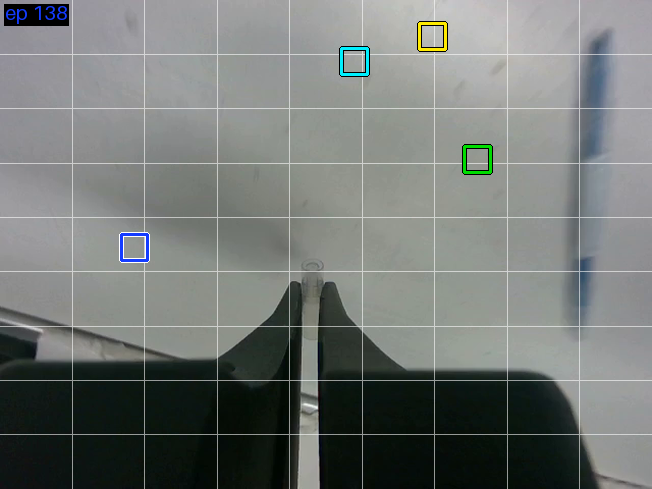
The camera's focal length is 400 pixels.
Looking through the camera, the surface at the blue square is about 17.4 cm away.
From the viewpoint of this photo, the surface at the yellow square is 14.1 cm away.
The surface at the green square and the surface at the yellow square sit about 5.0 cm from each other.
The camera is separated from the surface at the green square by 16.2 cm.
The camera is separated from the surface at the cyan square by 14.3 cm.
